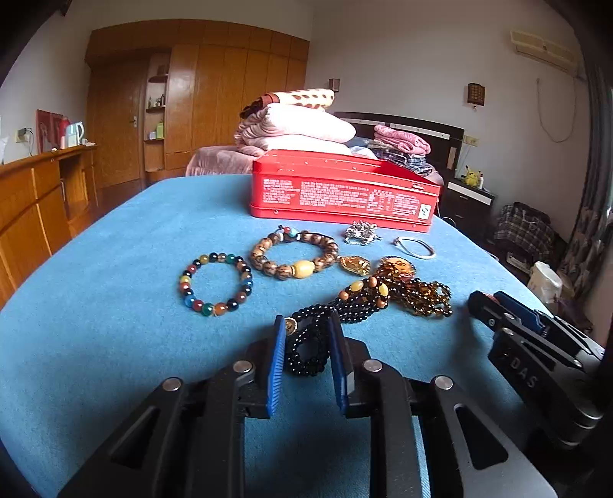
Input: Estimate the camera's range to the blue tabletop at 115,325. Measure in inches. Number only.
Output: 4.3
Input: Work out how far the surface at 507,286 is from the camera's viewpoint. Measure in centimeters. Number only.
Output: 19.3
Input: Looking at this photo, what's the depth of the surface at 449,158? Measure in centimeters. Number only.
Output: 198.5
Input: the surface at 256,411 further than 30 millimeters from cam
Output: Yes.
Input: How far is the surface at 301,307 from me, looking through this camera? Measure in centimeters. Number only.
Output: 15.0
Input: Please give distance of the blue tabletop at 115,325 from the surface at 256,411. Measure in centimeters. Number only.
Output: 11.8
